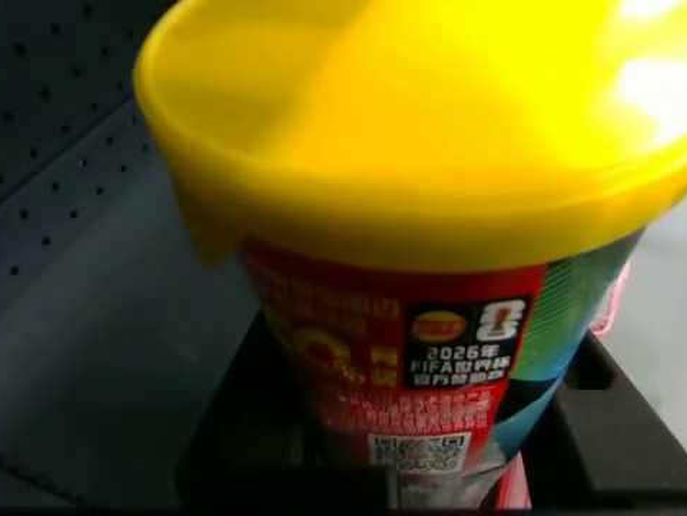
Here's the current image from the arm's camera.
Query: How far does point (30, 148) lie from the point of view of this shot?
A. 21.4 inches
B. 10.7 inches
C. 42.6 inches
Result: B
Query: Point (120, 73) is further than point (72, 402) by how much?
A. 2.5 inches
B. 5.4 inches
Result: A
Query: Can you tell how far point (15, 291) is from the camera?
A. 19.7 inches
B. 6.3 inches
C. 11.1 inches
D. 3.5 inches
Result: C
Query: Relative to the camera, is point (90, 89) nearer than point (46, 449)?
A. Yes
B. No
Result: B
Query: Taking depth into account, what's the distance between point (120, 73) and point (15, 291)?
A. 12.0 inches
B. 24.6 inches
C. 5.9 inches
D. 2.9 inches
Result: C
Query: Quick one: depth of point (99, 344)?
A. 10.5 inches
B. 16.7 inches
C. 26.4 inches
Result: A
Query: how far between point (99, 344) and point (46, 449)
A. 2.2 inches
B. 3.6 inches
Result: A
